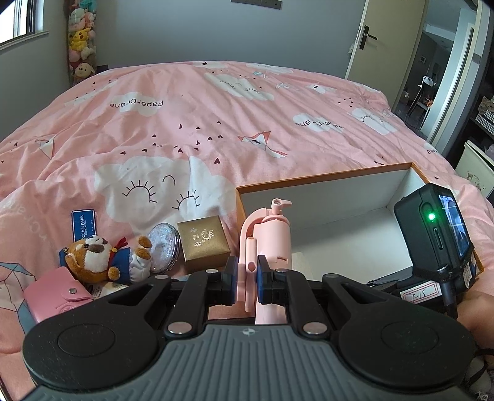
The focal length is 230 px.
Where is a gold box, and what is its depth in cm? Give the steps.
Position in the image: (204, 245)
Edge pixels: (182, 248), (226, 239)
Span in the image = sqrt((226 - 182)^2 + (248 - 239)^2) = 45 px
Actual span ≈ 5.6 cm
Depth = focal length * actual span / span in the image = 230 * 5.6 / 45 = 28.6 cm
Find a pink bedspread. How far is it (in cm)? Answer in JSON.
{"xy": [153, 167], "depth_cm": 36.9}
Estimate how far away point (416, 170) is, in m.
0.295
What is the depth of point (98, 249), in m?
0.232
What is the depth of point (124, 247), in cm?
27.6
